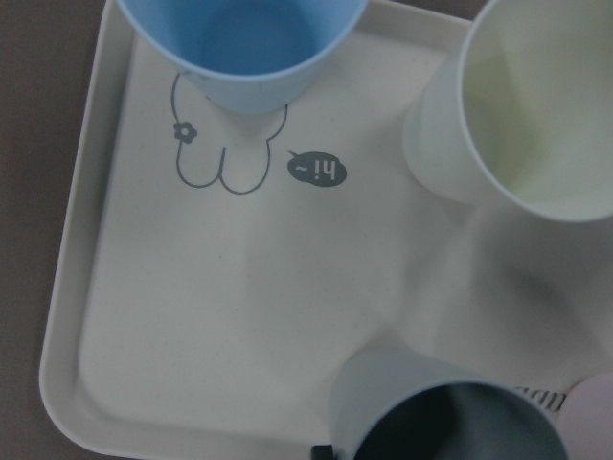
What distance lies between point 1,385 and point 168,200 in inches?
4.38

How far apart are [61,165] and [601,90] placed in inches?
8.69

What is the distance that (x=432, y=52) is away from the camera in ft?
0.705

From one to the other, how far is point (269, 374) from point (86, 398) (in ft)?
0.270

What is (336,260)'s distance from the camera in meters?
0.212

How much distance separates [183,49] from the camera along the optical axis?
0.606ft

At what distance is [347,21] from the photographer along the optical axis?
0.429ft

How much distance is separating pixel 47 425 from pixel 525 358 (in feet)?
0.754

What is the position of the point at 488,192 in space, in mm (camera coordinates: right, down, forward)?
(57, -13, 139)

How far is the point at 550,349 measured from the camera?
225 mm

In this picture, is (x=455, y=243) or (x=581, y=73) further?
(x=455, y=243)

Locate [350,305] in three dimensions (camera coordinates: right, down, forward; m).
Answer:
(0.021, 0.035, 0.213)

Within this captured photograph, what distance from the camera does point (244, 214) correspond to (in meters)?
0.207

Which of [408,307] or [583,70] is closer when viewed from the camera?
[583,70]

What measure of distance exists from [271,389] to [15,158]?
156 millimetres

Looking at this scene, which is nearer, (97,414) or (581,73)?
(581,73)

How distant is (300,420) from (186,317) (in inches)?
2.86

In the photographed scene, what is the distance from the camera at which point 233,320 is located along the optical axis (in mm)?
207

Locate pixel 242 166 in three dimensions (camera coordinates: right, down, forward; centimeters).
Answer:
(-3.0, -3.1, 20.7)

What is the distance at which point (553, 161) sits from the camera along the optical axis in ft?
0.607

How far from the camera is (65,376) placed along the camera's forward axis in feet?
0.640
